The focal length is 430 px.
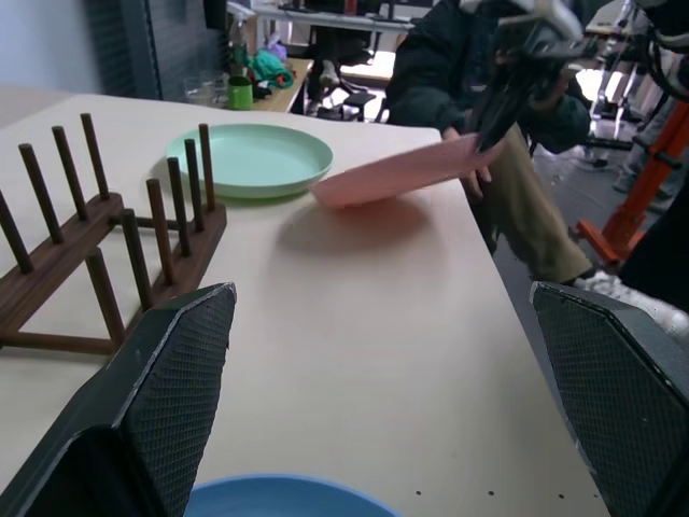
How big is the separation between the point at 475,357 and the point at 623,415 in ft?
0.764

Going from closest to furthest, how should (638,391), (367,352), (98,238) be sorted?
(638,391), (367,352), (98,238)

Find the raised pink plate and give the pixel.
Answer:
(397,173)

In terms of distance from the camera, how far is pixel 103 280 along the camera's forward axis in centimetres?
21.1

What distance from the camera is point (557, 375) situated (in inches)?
3.55

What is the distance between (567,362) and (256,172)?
1.518ft

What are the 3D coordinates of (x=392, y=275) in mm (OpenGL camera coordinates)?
(42, -9, -364)

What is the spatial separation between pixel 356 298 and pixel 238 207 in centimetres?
17.7

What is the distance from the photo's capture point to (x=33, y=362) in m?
0.254

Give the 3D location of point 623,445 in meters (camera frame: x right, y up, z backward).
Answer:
(0.046, -0.030, -0.069)

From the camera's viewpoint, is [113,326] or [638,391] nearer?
[638,391]

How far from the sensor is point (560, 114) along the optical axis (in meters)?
0.861

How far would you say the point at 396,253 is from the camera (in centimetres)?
39.2

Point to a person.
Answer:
(506, 162)

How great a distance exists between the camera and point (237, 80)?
1124 mm

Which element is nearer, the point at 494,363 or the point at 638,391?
the point at 638,391

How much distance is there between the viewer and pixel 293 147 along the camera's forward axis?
0.579 metres

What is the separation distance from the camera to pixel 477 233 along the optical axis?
441 millimetres

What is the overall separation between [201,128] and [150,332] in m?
0.292
